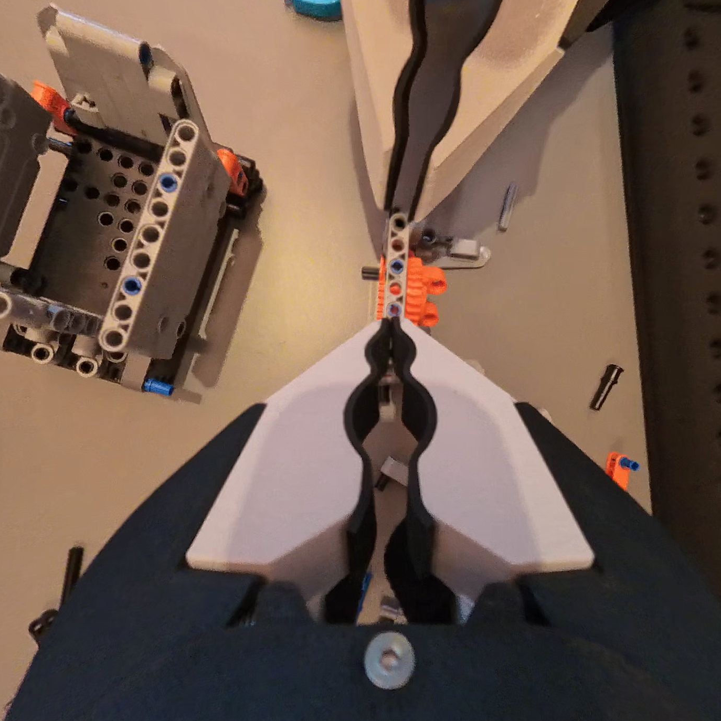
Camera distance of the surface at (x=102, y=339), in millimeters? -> ~128 millimeters.
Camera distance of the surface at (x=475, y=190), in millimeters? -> ~206 millimeters.
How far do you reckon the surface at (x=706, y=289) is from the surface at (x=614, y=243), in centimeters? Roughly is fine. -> ~5 centimeters.
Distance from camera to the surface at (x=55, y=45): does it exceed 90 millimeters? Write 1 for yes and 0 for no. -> 1
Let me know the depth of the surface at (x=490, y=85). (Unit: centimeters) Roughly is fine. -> ~12 centimeters.
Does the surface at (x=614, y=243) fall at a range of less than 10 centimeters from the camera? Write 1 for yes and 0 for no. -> 0
